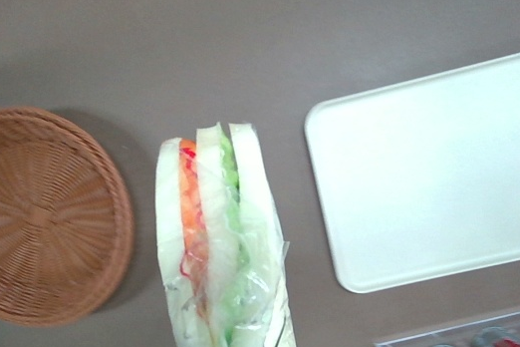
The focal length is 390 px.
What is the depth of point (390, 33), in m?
0.49
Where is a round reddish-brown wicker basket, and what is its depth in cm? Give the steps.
Position in the image: (23, 212)
Endpoints: (36, 109), (36, 325)
Size in pixels = 325 - 109 = 216 px
Physical size ≈ 28.9 cm
Depth = focal length × physical size / size in pixels = 390 × 28.9 / 216 = 52.2 cm
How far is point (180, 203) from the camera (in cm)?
13.5
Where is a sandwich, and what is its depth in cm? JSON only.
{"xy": [217, 277], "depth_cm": 12.3}
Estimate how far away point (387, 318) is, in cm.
55.1
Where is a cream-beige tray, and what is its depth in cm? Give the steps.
Position in the image: (456, 173)
Endpoints: (437, 74), (479, 268)
Size in pixels = √((479 - 437)² + (268 - 74)²) = 198 px
Physical size ≈ 26.8 cm
Depth = focal length × physical size / size in pixels = 390 × 26.8 / 198 = 52.8 cm
